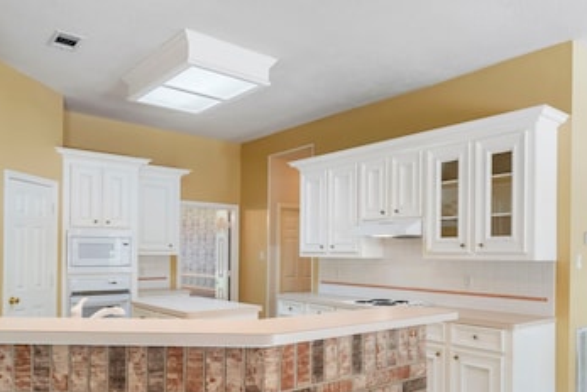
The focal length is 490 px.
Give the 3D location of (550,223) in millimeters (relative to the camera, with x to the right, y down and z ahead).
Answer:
(1876, 201, 3404)

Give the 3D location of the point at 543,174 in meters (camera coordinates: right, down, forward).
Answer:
(1.79, -0.15, 3.37)

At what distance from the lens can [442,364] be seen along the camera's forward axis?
11.5 ft

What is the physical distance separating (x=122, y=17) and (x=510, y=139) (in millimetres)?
2781

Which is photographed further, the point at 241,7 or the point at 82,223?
the point at 82,223

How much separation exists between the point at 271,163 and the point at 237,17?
334 centimetres

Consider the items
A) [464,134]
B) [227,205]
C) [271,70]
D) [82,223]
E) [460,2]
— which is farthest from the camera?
[227,205]

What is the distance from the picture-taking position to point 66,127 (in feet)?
19.7

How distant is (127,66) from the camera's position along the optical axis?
4537mm

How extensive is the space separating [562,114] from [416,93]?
1.57m

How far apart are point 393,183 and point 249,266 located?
3.33 metres

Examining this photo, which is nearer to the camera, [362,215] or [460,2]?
[460,2]

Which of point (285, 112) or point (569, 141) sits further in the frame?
point (285, 112)

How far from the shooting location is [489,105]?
159 inches

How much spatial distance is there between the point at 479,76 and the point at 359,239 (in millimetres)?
1800

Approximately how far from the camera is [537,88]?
372 cm

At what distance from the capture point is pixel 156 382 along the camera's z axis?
73.3 inches

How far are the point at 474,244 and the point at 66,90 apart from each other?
13.5ft

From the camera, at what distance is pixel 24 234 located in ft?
15.5

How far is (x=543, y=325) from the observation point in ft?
10.8

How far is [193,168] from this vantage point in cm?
694

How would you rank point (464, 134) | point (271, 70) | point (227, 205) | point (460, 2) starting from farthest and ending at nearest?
point (227, 205), point (271, 70), point (464, 134), point (460, 2)

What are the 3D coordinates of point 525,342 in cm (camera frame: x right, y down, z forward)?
(159, 100, 314)
